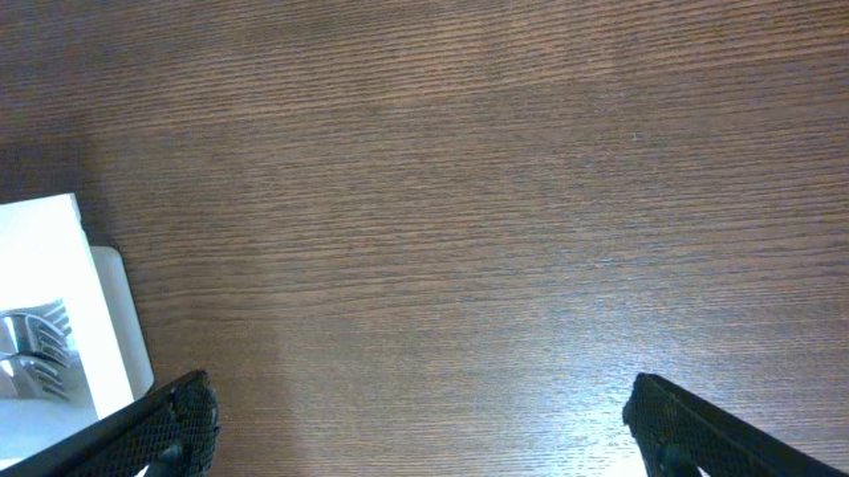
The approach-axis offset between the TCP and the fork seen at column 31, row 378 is 0.106 meters.
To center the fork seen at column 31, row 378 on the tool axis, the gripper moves 0.212 meters to the left and 0.095 meters down.
